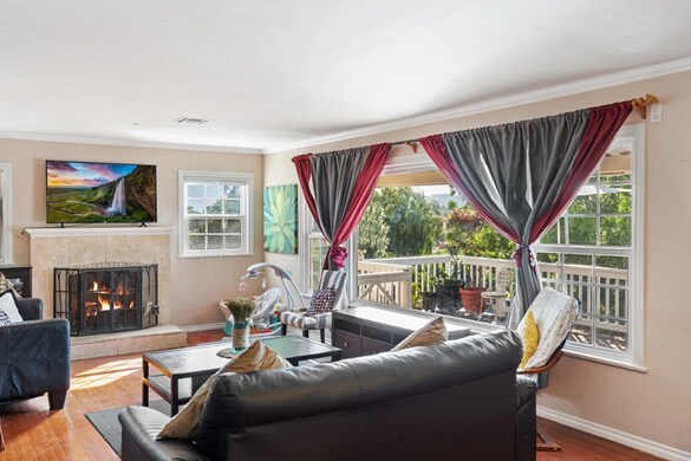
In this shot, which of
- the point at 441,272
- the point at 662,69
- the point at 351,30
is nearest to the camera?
the point at 351,30

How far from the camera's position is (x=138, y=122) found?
5512 millimetres

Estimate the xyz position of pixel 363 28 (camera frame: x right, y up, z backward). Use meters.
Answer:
(0.09, 1.01, -2.82)

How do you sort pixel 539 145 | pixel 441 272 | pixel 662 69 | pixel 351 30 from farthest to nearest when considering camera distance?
1. pixel 441 272
2. pixel 539 145
3. pixel 662 69
4. pixel 351 30

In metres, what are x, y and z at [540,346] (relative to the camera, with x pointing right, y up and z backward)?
(1.29, -0.77, -3.71)

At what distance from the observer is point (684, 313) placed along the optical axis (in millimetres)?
3385

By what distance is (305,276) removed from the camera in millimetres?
7030

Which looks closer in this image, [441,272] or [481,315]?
[481,315]

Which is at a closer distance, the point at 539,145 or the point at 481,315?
the point at 539,145

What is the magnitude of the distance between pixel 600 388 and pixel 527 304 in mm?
725

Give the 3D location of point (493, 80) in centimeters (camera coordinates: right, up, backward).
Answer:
(101, 102, -384)

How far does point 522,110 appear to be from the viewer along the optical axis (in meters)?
4.29

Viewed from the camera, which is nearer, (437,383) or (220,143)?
(437,383)

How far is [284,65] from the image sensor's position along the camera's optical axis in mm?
3507

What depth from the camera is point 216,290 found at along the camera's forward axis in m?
7.48

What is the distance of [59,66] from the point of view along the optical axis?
3520mm

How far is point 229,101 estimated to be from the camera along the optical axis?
14.9 ft

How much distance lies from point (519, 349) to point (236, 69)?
2384mm

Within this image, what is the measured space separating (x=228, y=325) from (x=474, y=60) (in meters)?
4.77

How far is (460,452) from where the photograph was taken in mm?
2446

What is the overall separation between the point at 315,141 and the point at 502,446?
4.65 m

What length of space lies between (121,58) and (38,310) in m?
2.72

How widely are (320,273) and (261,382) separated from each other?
482 centimetres
